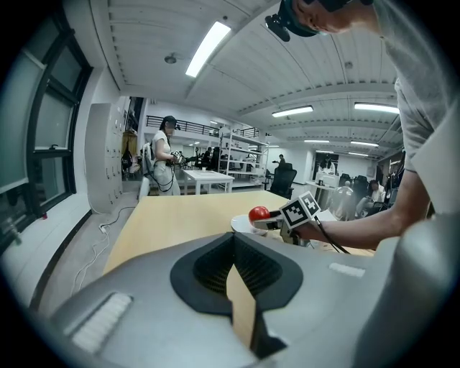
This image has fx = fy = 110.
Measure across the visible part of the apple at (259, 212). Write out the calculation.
Physical size ≈ 7.7 cm
Opposite edges: (248, 215), (269, 211)
Size in the image = √((269 - 248)² + (215 - 211)²) = 21 px
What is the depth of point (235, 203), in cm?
65.4
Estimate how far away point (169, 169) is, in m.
1.322
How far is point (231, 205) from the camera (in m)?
0.615
